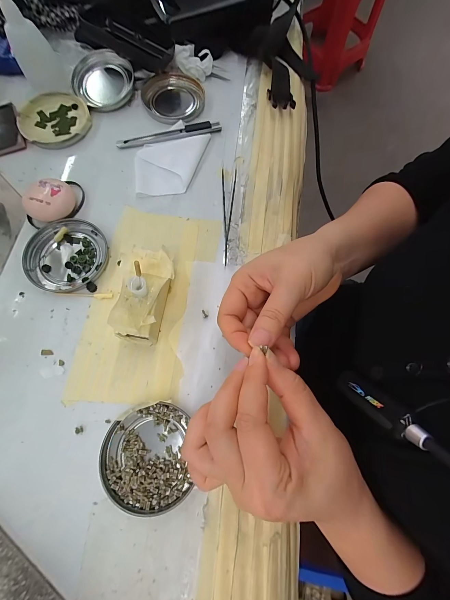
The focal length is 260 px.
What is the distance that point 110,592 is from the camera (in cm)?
19.2

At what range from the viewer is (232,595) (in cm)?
18.8

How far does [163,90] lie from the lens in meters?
0.346

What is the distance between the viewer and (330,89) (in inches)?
63.06

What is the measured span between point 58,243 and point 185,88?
10.48 inches

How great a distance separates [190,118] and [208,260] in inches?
7.64

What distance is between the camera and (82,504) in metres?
0.207

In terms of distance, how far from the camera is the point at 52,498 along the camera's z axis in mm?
207

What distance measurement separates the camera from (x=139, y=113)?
328 millimetres

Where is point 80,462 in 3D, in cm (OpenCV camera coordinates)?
(-11.9, 13.4, 21.5)

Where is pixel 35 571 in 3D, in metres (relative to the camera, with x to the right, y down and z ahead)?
(-0.138, 0.197, 0.190)

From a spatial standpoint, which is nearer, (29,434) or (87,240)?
(29,434)

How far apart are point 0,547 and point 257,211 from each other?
0.357 metres

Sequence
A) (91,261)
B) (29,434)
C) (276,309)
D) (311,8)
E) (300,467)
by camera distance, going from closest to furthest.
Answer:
(300,467)
(276,309)
(29,434)
(91,261)
(311,8)

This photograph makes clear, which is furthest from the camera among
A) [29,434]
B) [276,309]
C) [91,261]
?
[91,261]

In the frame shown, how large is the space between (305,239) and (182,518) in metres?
0.247

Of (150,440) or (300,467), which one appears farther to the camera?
(150,440)

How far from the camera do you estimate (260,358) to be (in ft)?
0.534

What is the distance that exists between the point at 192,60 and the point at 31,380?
422mm

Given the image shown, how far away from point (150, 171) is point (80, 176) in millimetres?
80

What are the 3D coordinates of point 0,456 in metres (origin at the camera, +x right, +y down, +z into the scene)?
(-0.184, 0.128, 0.214)

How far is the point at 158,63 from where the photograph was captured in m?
0.325
